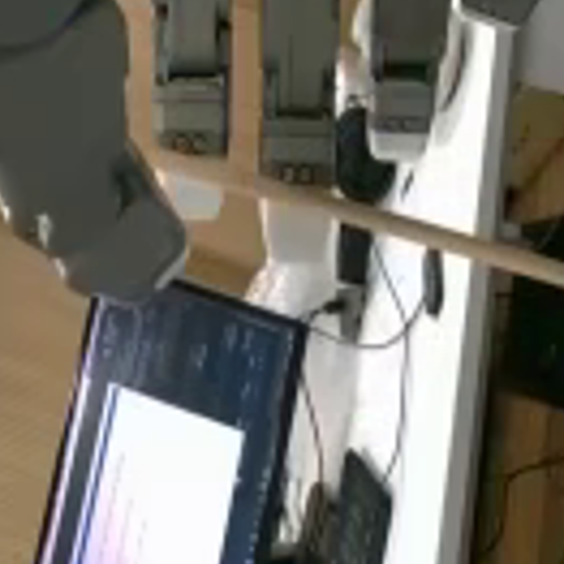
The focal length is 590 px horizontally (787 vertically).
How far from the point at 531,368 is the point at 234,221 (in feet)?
5.193

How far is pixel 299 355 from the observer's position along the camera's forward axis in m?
0.866

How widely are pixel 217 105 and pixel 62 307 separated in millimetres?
2585

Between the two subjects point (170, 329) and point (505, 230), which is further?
point (505, 230)

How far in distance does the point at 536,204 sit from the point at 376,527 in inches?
57.67

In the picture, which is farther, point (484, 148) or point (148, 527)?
point (148, 527)

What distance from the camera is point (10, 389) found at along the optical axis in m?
2.493

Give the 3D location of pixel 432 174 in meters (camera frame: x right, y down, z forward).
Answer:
(0.178, -0.097, 0.699)

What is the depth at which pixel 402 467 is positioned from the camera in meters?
0.624

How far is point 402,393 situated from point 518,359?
0.400 m

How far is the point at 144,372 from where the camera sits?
881 millimetres

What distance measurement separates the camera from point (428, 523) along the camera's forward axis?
53.9 cm

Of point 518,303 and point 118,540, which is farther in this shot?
point 518,303

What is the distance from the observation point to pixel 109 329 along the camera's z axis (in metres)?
0.887

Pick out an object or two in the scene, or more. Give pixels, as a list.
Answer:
- wooden chopstick (415, 234)

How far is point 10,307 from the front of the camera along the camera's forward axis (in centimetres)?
253.0

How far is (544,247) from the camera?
916 mm

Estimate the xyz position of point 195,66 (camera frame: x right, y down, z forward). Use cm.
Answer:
(-2.4, -4.6, 16.2)
